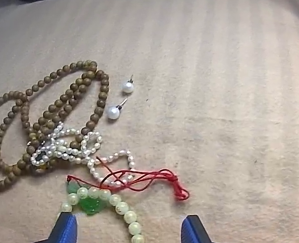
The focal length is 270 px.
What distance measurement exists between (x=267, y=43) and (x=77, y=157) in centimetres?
17.9

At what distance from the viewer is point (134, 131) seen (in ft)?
0.623

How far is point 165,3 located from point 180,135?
0.153 meters

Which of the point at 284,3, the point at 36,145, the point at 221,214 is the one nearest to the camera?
the point at 221,214

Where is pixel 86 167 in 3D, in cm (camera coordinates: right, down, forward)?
(-4.4, 3.3, 18.4)

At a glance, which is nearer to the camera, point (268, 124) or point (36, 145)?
point (268, 124)

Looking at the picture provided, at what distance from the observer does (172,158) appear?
173 mm

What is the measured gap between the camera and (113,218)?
0.528 feet

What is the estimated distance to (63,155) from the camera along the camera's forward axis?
18.1 centimetres

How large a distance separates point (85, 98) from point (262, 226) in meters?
0.161

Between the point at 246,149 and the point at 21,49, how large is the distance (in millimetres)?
255

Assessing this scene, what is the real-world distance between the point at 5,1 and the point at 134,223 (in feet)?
1.315

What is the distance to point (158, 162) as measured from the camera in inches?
6.85

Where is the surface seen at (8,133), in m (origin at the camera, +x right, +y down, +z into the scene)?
(-0.125, 0.009, 0.217)

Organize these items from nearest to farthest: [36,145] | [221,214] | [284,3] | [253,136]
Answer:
1. [221,214]
2. [253,136]
3. [36,145]
4. [284,3]

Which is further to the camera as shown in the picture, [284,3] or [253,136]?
[284,3]

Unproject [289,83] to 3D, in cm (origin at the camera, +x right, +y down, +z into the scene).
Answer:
(10.6, -3.1, 18.3)

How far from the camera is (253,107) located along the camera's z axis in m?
0.179

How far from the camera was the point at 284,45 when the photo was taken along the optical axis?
0.667 feet

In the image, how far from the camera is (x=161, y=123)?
18.8cm

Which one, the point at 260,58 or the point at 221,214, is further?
the point at 260,58

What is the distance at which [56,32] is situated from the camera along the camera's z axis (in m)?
0.275

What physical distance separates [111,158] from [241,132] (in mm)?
90
